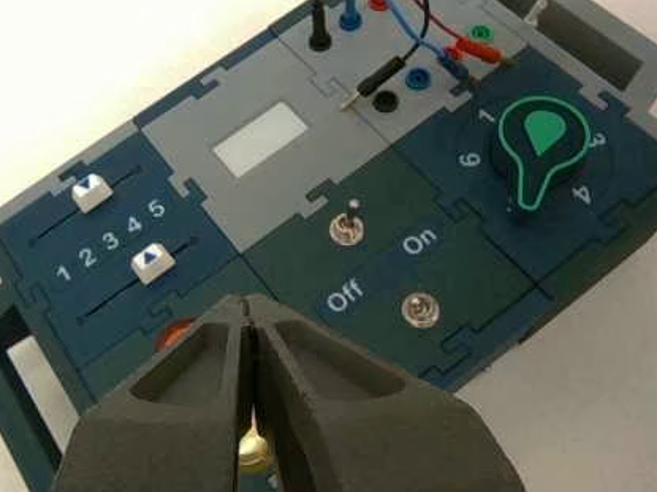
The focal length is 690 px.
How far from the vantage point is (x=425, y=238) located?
35.4 cm

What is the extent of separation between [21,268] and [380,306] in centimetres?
18.8

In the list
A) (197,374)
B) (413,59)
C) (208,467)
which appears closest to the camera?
(208,467)

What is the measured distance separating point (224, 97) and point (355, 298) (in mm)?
141

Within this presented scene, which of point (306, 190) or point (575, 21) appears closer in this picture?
point (306, 190)

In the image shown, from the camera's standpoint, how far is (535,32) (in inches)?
15.85

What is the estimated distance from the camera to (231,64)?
1.311ft

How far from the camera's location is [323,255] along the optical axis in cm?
35.1

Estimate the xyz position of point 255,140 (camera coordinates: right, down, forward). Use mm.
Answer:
(-41, -59, 379)

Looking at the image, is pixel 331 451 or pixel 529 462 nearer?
pixel 331 451

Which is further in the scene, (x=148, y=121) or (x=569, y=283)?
(x=148, y=121)

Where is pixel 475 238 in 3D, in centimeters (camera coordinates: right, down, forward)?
(7.0, -0.4, 35.4)

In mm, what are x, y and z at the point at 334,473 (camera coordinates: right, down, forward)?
(0, 25, 77)

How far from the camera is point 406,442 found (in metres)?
0.081

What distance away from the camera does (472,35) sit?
40.1 centimetres

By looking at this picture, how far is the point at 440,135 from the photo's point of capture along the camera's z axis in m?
0.377

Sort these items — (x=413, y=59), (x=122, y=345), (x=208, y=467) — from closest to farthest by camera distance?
(x=208, y=467) < (x=122, y=345) < (x=413, y=59)

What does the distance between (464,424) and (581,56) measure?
1.250 ft

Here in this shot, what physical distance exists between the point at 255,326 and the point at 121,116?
0.411 meters

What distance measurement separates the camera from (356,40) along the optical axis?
1.322 feet

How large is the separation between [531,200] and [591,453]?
0.495ft

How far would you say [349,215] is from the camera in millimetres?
359

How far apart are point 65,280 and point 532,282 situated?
0.231 m
